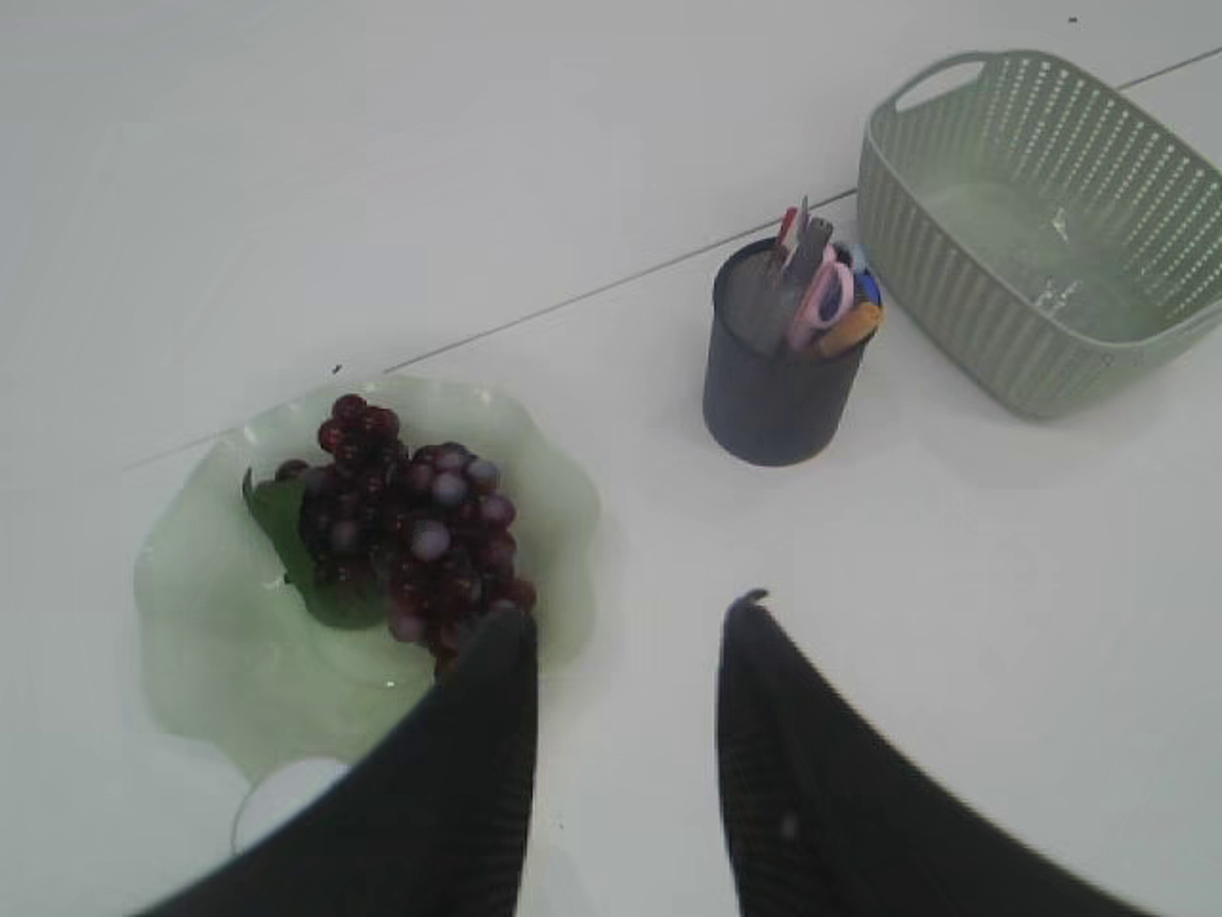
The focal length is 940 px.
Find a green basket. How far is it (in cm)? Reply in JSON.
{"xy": [1041, 224], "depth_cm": 61.7}
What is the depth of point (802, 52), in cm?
72.0
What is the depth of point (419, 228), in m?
0.633
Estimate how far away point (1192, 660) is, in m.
0.468
